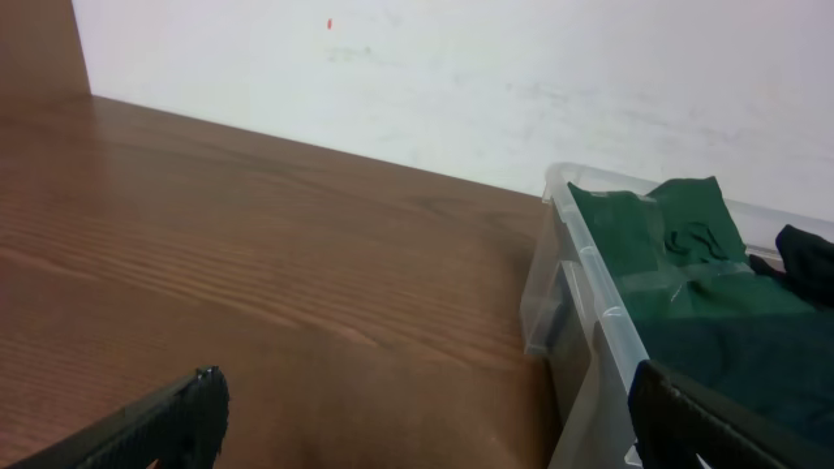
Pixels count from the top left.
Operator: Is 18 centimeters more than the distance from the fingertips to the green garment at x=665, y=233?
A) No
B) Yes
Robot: A
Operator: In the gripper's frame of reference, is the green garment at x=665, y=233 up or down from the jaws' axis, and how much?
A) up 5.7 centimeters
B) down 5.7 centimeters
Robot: B
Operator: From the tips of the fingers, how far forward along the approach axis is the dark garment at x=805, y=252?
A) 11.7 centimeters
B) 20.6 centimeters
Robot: B
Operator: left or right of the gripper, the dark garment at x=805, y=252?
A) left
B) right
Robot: B
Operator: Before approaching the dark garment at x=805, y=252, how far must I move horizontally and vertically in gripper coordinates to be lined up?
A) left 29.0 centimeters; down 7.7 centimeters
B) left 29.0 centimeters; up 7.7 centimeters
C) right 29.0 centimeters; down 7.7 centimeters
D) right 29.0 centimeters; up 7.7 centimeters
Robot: C
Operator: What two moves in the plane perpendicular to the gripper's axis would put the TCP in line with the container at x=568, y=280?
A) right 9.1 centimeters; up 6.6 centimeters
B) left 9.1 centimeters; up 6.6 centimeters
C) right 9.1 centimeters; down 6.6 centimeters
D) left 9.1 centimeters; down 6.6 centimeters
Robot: C
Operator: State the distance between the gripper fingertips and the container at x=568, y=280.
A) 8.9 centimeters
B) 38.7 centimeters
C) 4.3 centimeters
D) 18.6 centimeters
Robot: D
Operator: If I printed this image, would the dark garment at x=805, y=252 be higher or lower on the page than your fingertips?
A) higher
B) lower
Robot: A
